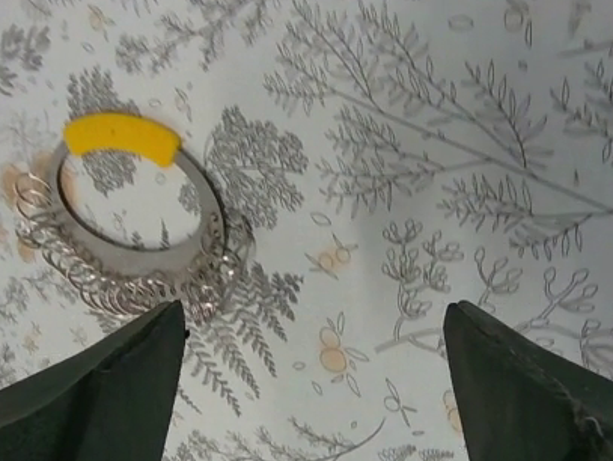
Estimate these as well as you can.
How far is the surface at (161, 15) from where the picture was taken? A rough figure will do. About 0.26 m.
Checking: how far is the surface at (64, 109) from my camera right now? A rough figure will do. About 0.31 m from the camera.
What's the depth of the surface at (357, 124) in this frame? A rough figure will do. I'd estimate 0.22 m.
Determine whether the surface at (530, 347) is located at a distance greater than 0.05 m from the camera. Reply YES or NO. YES
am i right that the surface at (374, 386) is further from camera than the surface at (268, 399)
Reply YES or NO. NO
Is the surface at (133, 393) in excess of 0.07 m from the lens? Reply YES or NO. YES
